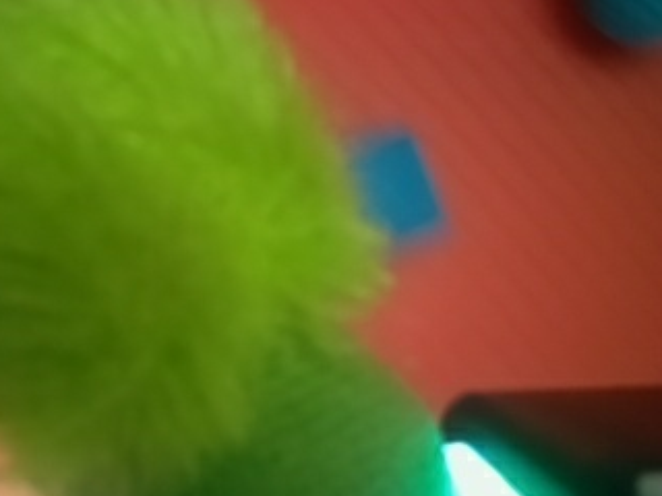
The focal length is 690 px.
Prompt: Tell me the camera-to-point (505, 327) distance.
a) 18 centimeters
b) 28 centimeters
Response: a

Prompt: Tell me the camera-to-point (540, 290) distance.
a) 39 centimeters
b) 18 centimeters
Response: b

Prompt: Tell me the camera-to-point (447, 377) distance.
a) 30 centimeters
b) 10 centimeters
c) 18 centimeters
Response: c

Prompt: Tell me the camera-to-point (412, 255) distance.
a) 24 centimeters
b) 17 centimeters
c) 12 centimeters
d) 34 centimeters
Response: b

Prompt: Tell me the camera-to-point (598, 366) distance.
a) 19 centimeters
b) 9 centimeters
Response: a

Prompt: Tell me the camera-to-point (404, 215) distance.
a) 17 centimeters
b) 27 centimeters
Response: a

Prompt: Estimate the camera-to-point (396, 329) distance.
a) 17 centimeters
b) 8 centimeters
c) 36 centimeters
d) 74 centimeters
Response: a

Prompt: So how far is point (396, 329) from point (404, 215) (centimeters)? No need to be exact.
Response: 3 centimeters

